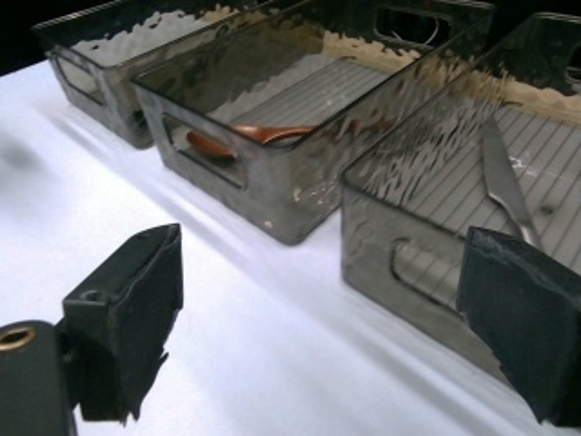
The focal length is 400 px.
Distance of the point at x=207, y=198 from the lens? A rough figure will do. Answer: 29 cm
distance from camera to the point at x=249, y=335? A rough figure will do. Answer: 21 cm
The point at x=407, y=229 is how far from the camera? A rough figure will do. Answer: 17 cm
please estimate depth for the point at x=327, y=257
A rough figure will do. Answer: 25 cm
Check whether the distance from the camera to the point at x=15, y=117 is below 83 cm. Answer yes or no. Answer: yes
